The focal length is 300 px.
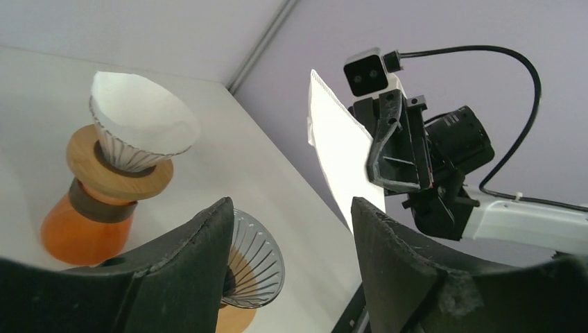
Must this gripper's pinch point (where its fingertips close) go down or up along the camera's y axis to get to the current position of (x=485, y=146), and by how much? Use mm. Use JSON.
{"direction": "up", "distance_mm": 42}

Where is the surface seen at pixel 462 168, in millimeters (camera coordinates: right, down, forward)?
(200, 1, 355)

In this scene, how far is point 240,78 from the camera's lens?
3.177 feet

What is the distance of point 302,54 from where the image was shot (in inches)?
34.38

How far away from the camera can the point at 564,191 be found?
637 millimetres

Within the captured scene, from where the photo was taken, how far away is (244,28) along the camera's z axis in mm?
837

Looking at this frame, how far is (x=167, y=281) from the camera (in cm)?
7.2

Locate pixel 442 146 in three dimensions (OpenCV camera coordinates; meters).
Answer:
(0.173, -0.024, 0.350)

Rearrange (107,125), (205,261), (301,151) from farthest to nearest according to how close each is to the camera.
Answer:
1. (301,151)
2. (107,125)
3. (205,261)

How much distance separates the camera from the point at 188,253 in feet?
0.281

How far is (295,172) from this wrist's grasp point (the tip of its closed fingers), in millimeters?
703

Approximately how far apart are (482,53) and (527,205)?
45.6 centimetres

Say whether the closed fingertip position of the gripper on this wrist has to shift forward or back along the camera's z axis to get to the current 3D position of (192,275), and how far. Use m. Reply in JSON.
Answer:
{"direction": "back", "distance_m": 0.060}

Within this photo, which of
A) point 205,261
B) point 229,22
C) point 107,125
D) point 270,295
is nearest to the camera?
point 205,261

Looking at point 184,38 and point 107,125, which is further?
point 184,38

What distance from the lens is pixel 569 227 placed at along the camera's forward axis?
1.174 ft

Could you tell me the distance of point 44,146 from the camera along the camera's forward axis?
415mm

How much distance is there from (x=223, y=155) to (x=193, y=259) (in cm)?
61.0

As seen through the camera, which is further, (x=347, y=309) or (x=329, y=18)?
(x=329, y=18)

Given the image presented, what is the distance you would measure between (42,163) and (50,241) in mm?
131

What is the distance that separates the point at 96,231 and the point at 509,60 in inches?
32.40

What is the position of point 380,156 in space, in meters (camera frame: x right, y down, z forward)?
(0.068, -0.009, 0.239)

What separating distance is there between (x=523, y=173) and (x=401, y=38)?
42.7 cm

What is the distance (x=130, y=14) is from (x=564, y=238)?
2.659 ft

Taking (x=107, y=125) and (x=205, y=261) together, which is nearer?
(x=205, y=261)

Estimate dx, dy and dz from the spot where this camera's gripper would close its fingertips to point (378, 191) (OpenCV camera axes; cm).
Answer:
(6.6, 0.1, 8.4)

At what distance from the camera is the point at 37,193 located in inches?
14.39
